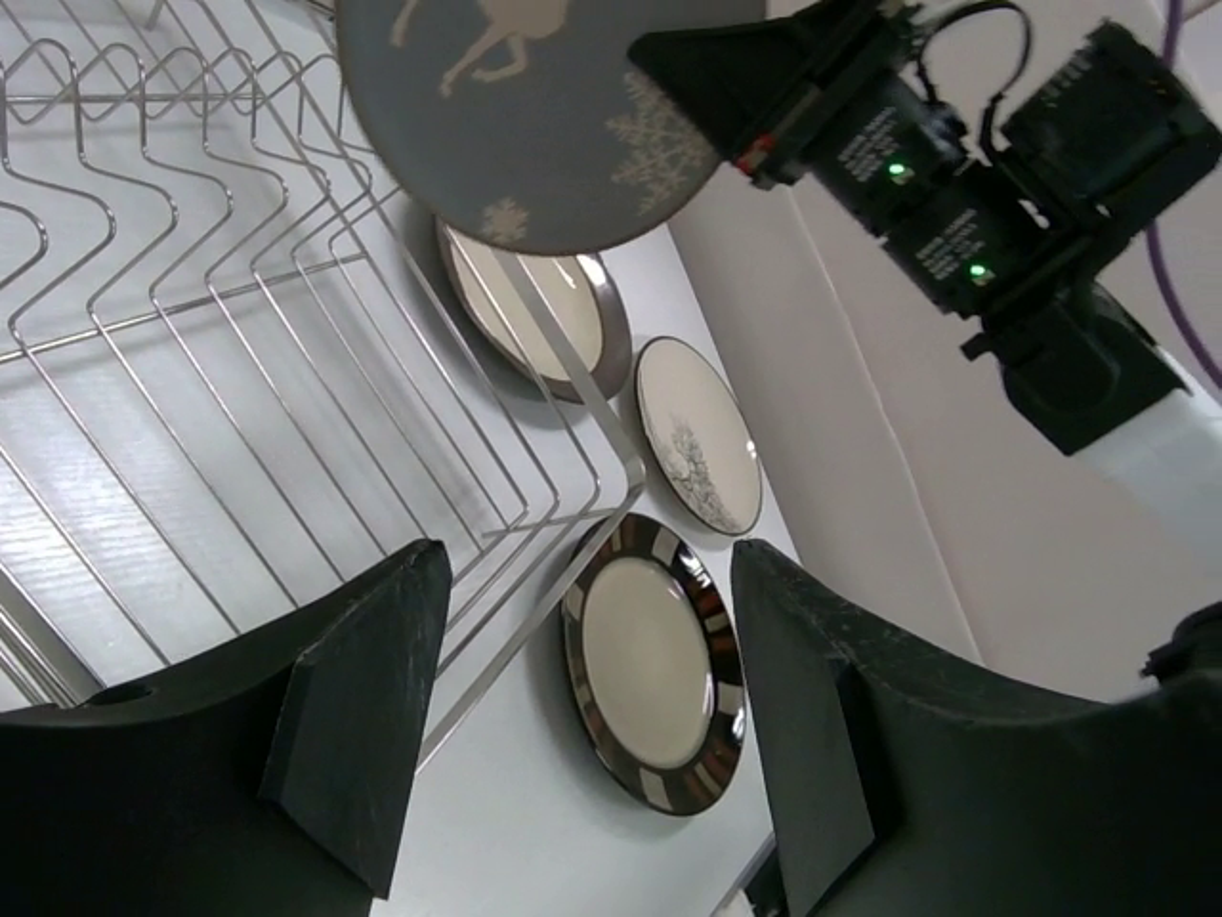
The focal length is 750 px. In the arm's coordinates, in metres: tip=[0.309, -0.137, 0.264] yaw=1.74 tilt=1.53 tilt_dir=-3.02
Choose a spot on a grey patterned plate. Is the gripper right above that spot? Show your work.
Grey patterned plate: pixel (506, 109)
Spot straight below the gripper: (115, 762)
Error right in the picture ≈ 0.019 m
Error up in the picture ≈ 0.290 m
Picture right, in the arm's axes = (cos(yaw), sin(yaw)) = (cos(1.74), sin(1.74)) = (-0.168, 0.986)
Picture up, in the arm's axes = (-sin(yaw), cos(yaw)) = (-0.986, -0.168)
Move = error right × picture right + error up × picture up = 0.019 × (-0.168, 0.986) + 0.290 × (-0.986, -0.168) = (-0.289, -0.030) m
New position = tip + move = (0.309, -0.137) + (-0.289, -0.030) = (0.020, -0.167) m
Distance to move = √((-0.289)² + (-0.030)²) = 0.291 m
Lined up (within 0.02 m)? 0.291 ≥ 0.02, so no
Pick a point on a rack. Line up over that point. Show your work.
Rack: pixel (252, 402)
Spot straight below the gripper: (115, 762)
Error right in the picture ≈ 0.001 m
Error up in the picture ≈ 0.177 m
Picture right, in the arm's axes = (cos(yaw), sin(yaw)) = (cos(1.74), sin(1.74)) = (-0.168, 0.986)
Picture up, in the arm's axes = (-sin(yaw), cos(yaw)) = (-0.986, -0.168)
Move = error right × picture right + error up × picture up = 0.001 × (-0.168, 0.986) + 0.177 × (-0.986, -0.168) = (-0.175, -0.029) m
New position = tip + move = (0.309, -0.137) + (-0.175, -0.029) = (0.134, -0.166) m
Distance to move = √((-0.175)² + (-0.029)²) = 0.177 m
Already lined up (within 0.02 m)? 0.177 ≥ 0.02, so no
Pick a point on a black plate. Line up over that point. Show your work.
Black plate: pixel (690, 788)
Spot straight below the gripper: (115, 762)
Error right in the picture ≈ 0.366 m
Error up in the picture ≈ 0.050 m, ignoring height (the point only appears below the landing spot because of the viewpoint)
Picture right, in the arm's axes = (cos(yaw), sin(yaw)) = (cos(1.74), sin(1.74)) = (-0.168, 0.986)
Picture up, in the arm's axes = (-sin(yaw), cos(yaw)) = (-0.986, -0.168)
Move = error right × picture right + error up × picture up = 0.366 × (-0.168, 0.986) + 0.050 × (-0.986, -0.168) = (-0.111, 0.352) m
New position = tip + move = (0.309, -0.137) + (-0.111, 0.352) = (0.198, 0.215) m
Distance to move = √((-0.111)² + 0.352²) = 0.369 m
Already lined up (within 0.02 m)? 0.369 ≥ 0.02, so no
